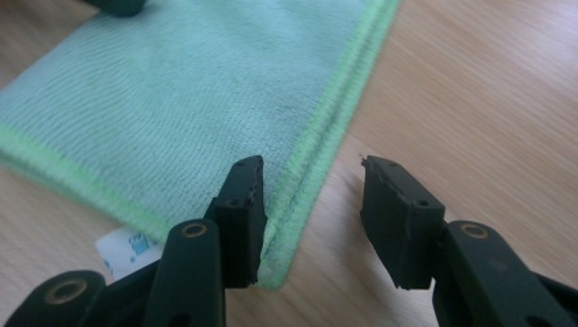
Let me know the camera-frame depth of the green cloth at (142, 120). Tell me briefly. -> It's roughly 12.3 centimeters from the lens.
